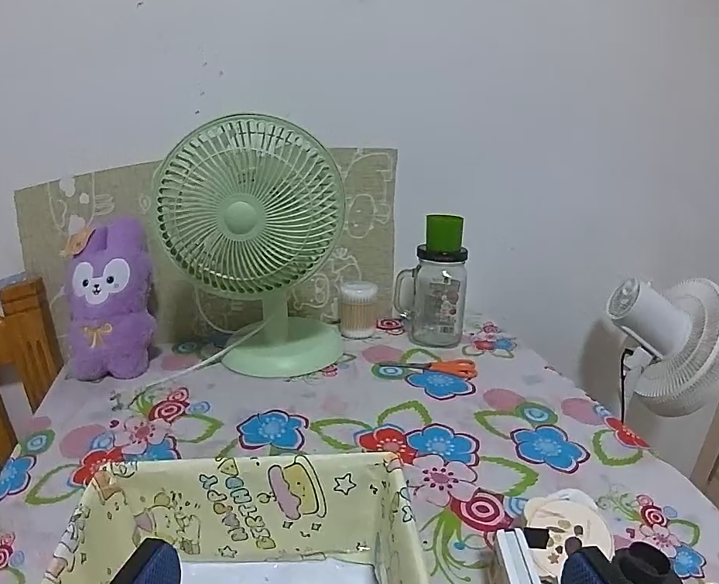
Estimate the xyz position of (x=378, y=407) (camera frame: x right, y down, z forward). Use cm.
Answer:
(2.1, 12.7, 51.6)

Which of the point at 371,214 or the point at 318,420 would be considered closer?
the point at 318,420

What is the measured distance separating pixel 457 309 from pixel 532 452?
0.902ft

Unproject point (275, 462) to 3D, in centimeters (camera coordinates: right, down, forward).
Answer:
(-5.2, 10.2, 27.4)

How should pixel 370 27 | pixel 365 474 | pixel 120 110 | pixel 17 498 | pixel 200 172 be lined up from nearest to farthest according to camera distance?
pixel 365 474 < pixel 17 498 < pixel 200 172 < pixel 120 110 < pixel 370 27

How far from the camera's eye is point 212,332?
0.74m

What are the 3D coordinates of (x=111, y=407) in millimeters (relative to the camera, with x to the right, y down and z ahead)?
(-310, 128, 521)

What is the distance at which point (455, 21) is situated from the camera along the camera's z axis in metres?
0.68

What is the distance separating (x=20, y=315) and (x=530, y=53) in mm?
918

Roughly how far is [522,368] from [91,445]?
54.6 centimetres

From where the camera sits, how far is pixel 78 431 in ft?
1.53

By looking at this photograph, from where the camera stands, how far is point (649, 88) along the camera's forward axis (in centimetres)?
79.6

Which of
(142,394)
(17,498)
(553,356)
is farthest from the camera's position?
(553,356)

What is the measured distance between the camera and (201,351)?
0.67m

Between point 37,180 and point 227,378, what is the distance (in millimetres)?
435

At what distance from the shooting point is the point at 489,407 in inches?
20.40

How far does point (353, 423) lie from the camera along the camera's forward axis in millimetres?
484

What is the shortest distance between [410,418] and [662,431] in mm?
1024

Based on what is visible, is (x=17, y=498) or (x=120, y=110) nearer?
(x=17, y=498)

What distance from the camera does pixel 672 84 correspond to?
80.4cm

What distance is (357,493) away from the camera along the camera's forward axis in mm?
275

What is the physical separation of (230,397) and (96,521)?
1.031ft

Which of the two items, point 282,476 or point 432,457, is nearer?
point 282,476
